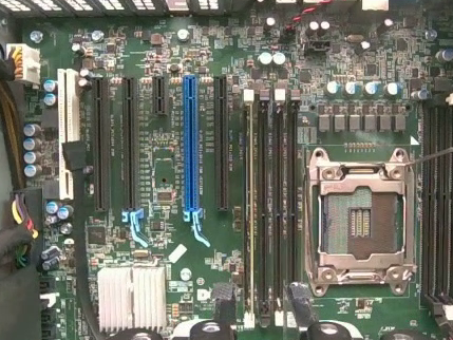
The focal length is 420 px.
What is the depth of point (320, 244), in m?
0.285
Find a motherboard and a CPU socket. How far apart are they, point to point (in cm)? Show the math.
Motherboard: at (256, 145), depth ≈ 28.5 cm
CPU socket: at (359, 205), depth ≈ 28.6 cm
Offset in the image plane ≈ 8.2 cm
Depth offset = 28.6 − 28.5 = 0.1 cm
Distance = √(offset in the image plane² + depth offset²) = √(8.2² + 0.1²) = 8.2 cm
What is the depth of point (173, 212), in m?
0.288
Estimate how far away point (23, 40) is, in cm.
28.3
